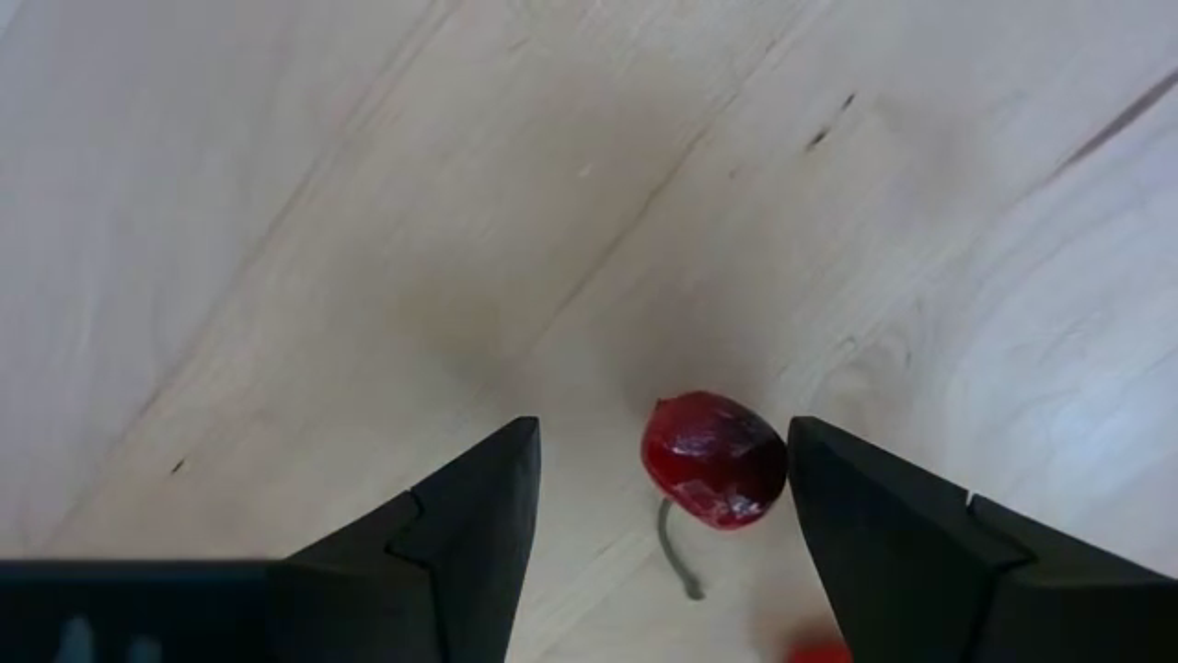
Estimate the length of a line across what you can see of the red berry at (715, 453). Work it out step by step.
Actual size ≈ 1.9 cm
Opposite edges: (681, 504), (746, 408)
Size in pixels = √((746 - 681)² + (504 - 408)²) = 116 px
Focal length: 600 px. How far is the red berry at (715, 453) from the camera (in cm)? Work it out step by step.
Distance = focal length · actual size / size in pixels = 600 · 1.9 / 116 = 9.8 cm
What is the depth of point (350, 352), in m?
0.108
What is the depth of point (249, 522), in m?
0.116
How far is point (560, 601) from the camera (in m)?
0.125
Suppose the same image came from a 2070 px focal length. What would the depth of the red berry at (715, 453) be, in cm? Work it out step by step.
Distance = focal length · actual size / size in pixels = 2070 · 1.9 / 116 = 33.9 cm
